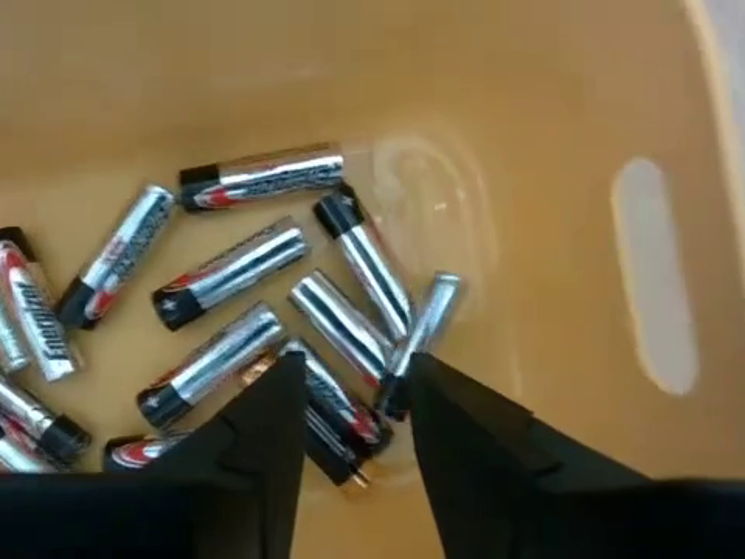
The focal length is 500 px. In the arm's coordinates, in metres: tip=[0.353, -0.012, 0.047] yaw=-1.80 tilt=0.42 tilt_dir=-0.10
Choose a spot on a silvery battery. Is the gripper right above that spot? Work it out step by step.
Silvery battery: at (346, 328)
Spot straight below the gripper: (358, 352)
Offset right in the picture ~ -0.004 m
Offset up in the picture ~ 0.006 m
Picture right, in the arm's axes = (cos(yaw), sin(yaw)) = (cos(-1.80), sin(-1.80)) = (-0.227, -0.974)
Picture up, in the arm's axes = (-sin(yaw), cos(yaw)) = (0.974, -0.227)
Move = offset right * picture right + offset up * picture up = -0.004 * (-0.227, -0.974) + 0.006 * (0.974, -0.227) = (0.007, 0.003) m
New position = tip + move = (0.353, -0.012) + (0.007, 0.003) = (0.360, -0.009) m
Length of the move = sqrt(0.007**2 + 0.003**2) = 0.008 m
Lined up (within 0.02 m)? 0.008 < 0.02, so yes
